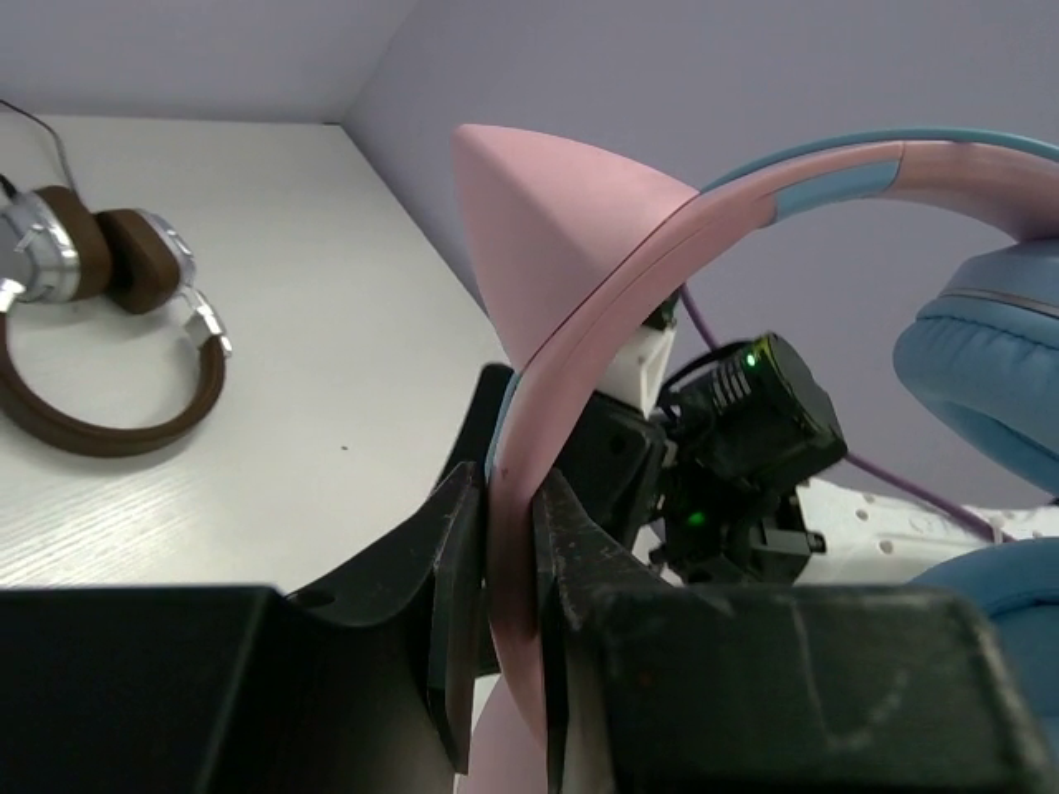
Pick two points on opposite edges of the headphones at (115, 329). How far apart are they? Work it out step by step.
Actual size: about 18.1 cm
Edge pixels: (115, 210), (115, 457)
Size in pixels = 457 - 210 = 247 px
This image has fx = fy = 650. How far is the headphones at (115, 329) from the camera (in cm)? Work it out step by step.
Depth = focal length * actual size / size in pixels = 650 * 18.1 / 247 = 47.6 cm
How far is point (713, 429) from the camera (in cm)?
29.7
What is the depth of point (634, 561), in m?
0.090
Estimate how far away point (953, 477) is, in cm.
68.2
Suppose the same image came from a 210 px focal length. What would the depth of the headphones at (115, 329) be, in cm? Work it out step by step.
Depth = focal length * actual size / size in pixels = 210 * 18.1 / 247 = 15.4 cm
